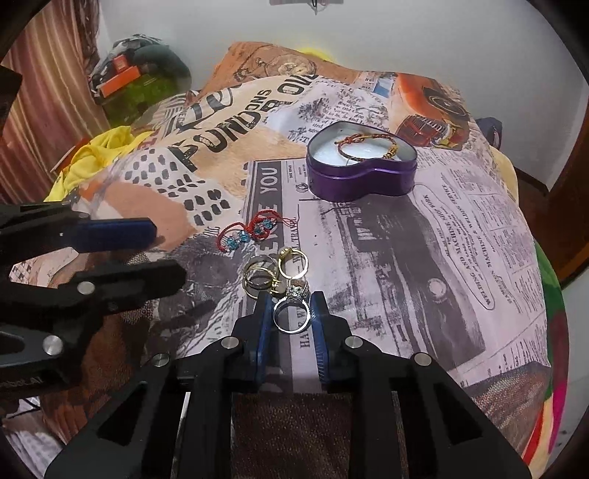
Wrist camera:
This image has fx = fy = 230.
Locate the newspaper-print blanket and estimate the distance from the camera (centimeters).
[441, 235], 14.3 centimetres
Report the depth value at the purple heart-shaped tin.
About 17.1 centimetres.
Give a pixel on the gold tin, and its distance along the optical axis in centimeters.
Not in view.
